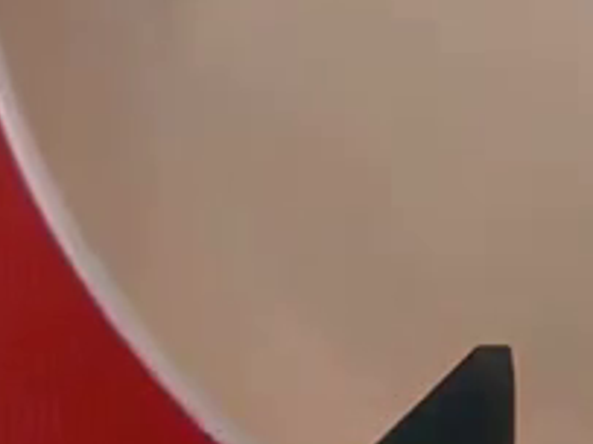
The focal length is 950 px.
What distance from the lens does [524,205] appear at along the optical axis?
0.170 m

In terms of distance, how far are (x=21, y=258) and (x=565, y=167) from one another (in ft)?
0.312

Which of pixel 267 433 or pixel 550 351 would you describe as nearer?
pixel 267 433

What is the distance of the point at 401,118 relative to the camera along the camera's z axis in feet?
0.560

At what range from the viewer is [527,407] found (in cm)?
15.6

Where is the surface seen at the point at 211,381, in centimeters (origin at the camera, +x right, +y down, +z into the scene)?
(-1.1, 2.1, 13.1)

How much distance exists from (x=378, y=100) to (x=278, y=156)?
0.022 m

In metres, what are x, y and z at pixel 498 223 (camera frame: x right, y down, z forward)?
(0.036, 0.000, 0.168)

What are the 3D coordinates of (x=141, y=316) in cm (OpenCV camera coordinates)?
(-1.9, 1.2, 12.8)

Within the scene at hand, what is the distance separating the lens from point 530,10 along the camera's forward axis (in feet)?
0.602

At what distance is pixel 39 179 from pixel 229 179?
0.037 m

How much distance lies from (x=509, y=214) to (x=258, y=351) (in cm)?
5.4

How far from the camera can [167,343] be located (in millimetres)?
129

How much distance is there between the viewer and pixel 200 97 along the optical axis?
0.534 ft

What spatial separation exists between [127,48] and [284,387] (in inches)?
2.31

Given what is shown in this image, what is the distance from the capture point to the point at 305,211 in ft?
0.526

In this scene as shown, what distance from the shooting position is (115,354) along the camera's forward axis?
15.9 centimetres

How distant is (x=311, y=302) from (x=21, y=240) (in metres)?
0.047

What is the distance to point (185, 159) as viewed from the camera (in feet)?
0.514

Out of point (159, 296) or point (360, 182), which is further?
point (360, 182)
